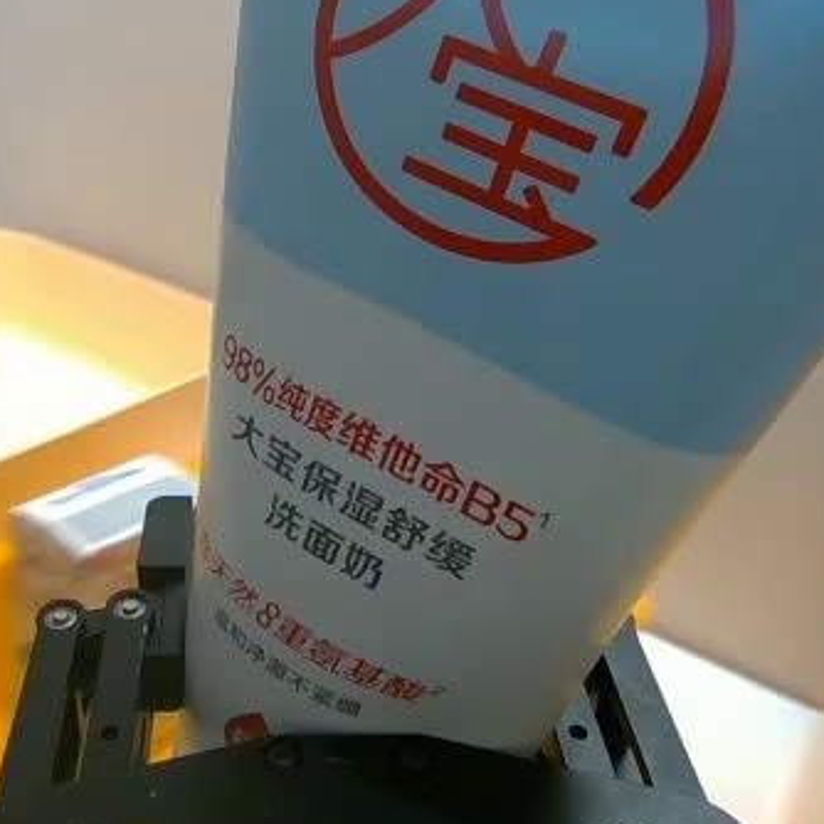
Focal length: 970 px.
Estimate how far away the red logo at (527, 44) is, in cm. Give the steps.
Actual span ≈ 3.5 cm
Edges: (317, 44), (731, 44)
Apparent span = 731 - 317 = 414 px
Distance from the camera = focal length · actual span / apparent span = 970 · 3.5 / 414 = 8.2 cm
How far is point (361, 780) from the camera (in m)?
0.117
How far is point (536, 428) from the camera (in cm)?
9.4
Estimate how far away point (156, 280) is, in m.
0.607
